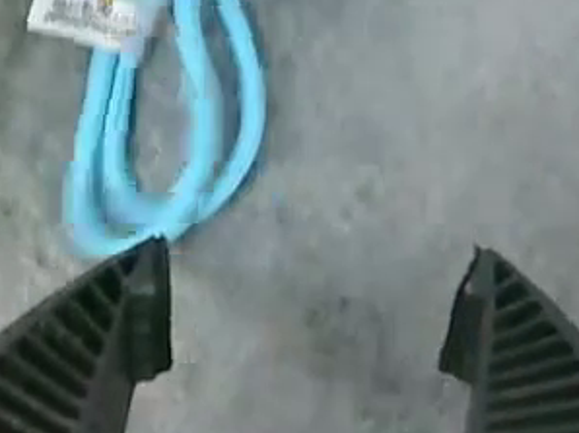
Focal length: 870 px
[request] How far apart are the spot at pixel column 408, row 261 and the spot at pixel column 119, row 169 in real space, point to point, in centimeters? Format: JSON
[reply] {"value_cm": 7.4}
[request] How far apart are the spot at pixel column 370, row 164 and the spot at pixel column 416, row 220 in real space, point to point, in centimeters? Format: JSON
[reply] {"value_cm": 1.8}
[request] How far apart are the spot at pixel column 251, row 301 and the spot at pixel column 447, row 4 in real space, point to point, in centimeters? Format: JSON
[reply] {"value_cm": 9.3}
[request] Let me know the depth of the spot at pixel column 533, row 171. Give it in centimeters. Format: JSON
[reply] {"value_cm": 22.8}
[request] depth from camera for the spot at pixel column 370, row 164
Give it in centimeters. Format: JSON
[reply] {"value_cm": 21.8}
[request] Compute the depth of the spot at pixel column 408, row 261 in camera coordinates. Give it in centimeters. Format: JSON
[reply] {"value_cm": 21.8}
